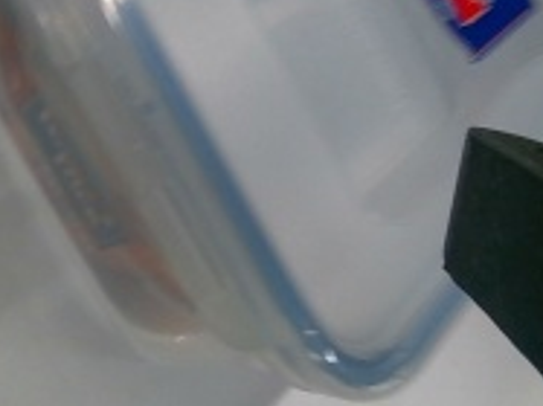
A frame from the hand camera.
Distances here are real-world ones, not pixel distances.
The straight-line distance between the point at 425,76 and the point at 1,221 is 4 inches.
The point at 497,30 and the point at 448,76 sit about 1 inch from each other.
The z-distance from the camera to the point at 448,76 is 6 inches.
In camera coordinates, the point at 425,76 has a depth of 5 inches.
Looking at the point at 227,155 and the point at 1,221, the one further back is the point at 1,221.
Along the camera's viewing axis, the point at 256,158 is 4 inches out.
